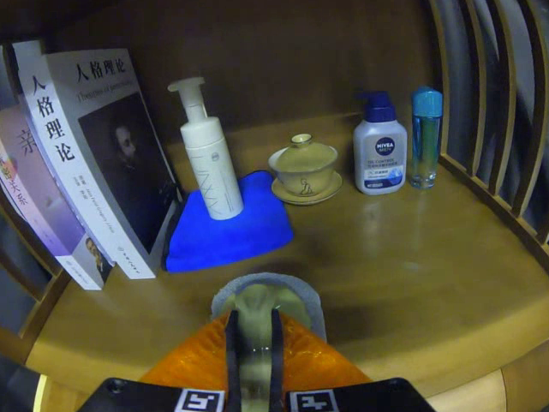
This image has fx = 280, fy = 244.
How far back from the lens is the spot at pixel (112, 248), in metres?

Roughly 0.24 metres.

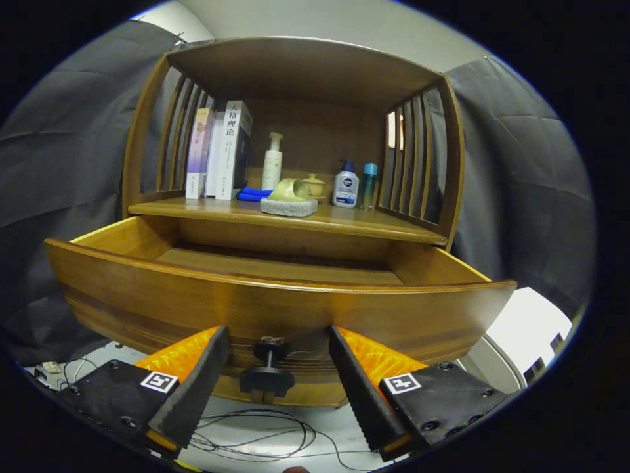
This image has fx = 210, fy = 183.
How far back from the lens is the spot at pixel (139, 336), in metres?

Roughly 0.12 metres.

